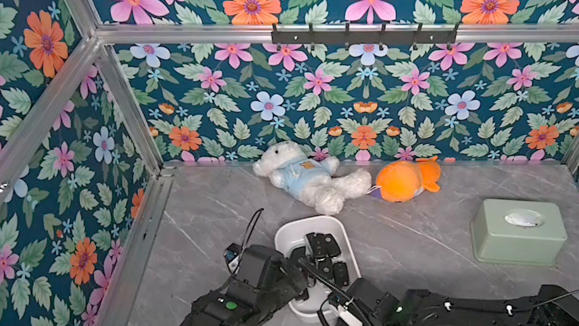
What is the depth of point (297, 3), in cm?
91.4
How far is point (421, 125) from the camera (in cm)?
116.9
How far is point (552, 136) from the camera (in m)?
1.19
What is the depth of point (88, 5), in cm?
90.2
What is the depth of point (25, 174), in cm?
78.2
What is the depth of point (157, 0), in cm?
90.2
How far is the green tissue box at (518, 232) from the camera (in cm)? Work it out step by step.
Edges: (516, 265), (519, 199)
Physical span ≈ 15.4 cm
Apparent span = √((519 − 516)² + (265 − 199)²) = 66 px
Focal length ≈ 430 px
Depth = focal length × physical span / apparent span = 430 × 15.4 / 66 = 100.3 cm
